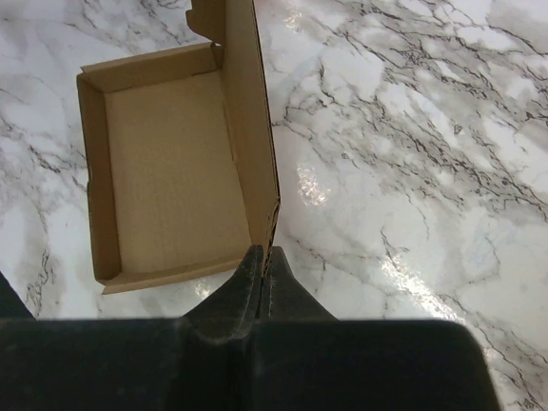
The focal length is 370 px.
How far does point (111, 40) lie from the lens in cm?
26.2

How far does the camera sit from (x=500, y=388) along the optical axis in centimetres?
20.0

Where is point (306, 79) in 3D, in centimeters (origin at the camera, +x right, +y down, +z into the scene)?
(2.1, -8.1, 24.0)

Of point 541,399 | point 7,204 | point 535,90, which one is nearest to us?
point 541,399

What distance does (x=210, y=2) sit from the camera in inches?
7.24

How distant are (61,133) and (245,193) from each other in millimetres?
138

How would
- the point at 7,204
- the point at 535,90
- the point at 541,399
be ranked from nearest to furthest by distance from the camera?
the point at 541,399, the point at 535,90, the point at 7,204

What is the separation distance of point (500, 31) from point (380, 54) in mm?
76

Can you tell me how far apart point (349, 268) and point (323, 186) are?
5.1 centimetres

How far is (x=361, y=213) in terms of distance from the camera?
0.224 meters

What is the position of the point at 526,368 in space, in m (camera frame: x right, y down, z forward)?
(0.139, 0.090, 0.200)

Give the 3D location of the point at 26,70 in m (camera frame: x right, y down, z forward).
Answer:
(-0.177, -0.096, 0.267)

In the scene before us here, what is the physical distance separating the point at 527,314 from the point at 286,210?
0.487 feet

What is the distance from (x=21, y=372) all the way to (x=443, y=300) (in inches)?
8.60

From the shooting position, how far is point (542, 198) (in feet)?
0.696

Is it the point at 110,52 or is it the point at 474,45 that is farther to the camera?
the point at 110,52

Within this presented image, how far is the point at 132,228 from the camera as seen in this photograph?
9.20 inches

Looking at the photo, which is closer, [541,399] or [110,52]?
[541,399]

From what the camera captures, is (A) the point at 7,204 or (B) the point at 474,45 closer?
(B) the point at 474,45

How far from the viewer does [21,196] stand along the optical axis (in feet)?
0.830

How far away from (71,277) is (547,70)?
12.75 inches

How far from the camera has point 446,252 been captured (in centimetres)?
21.4

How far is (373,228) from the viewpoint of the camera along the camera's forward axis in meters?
0.221
